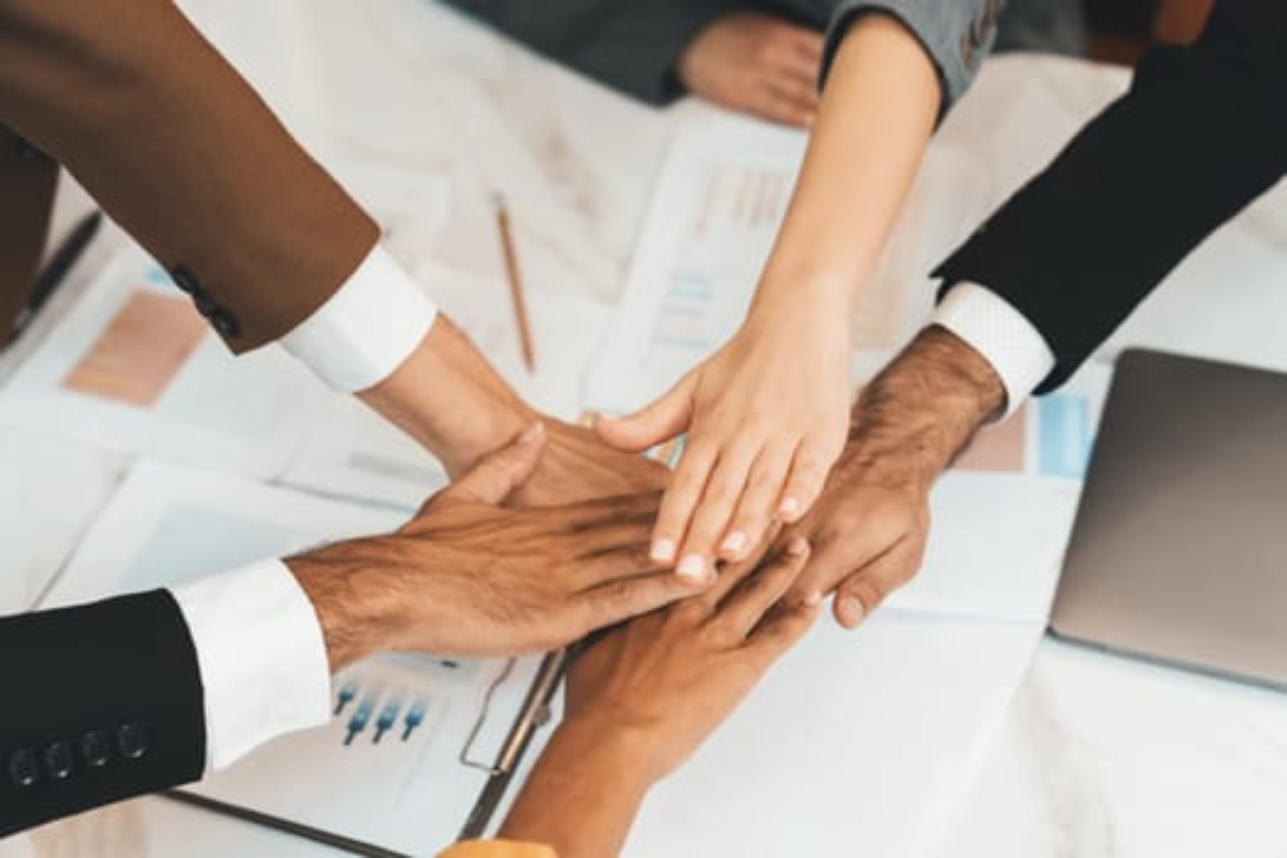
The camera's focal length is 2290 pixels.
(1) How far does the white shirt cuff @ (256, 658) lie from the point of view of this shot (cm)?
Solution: ~123 cm
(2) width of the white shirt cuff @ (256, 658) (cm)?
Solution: ~10 cm
